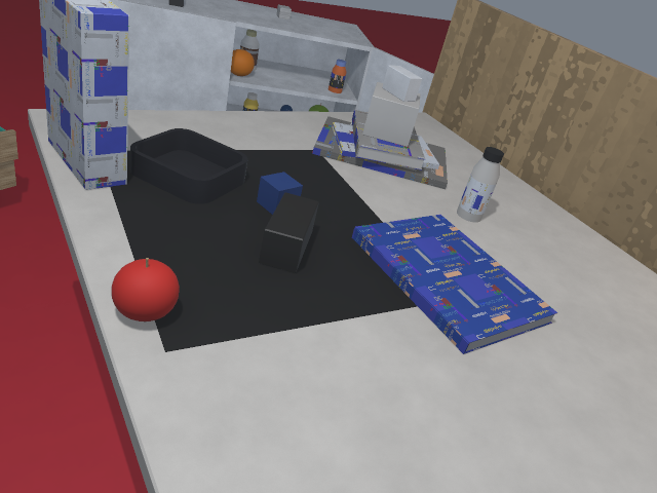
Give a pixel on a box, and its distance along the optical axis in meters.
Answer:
[87,87], 0.676 meters

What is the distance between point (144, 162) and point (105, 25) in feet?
0.627

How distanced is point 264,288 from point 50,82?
1.344ft

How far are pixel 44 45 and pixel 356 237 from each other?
1.573 feet

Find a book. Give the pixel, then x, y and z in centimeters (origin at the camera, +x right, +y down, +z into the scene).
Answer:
(454,280), at (16.3, 4.5, 72.0)

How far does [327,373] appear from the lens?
56.7 cm

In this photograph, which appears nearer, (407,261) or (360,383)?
(360,383)

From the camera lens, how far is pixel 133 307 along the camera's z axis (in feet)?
1.777

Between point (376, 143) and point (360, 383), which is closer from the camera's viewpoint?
point (360, 383)

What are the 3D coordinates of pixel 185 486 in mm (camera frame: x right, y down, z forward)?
(-110, 186, 440)

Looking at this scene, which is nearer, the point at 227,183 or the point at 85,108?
the point at 85,108

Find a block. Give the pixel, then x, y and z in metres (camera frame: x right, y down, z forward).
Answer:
[276, 189], at (-0.070, -0.078, 0.772)

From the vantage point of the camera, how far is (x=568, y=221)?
0.991 meters

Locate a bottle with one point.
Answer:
[480,186]

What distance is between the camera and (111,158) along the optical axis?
2.444 feet

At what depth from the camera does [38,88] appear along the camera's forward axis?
8.214 feet

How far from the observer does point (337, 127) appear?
3.475 ft

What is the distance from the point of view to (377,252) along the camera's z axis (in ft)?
2.440

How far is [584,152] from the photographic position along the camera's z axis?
981mm

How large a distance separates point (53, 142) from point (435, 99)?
81.8 cm

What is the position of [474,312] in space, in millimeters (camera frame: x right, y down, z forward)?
(178, 80, 671)
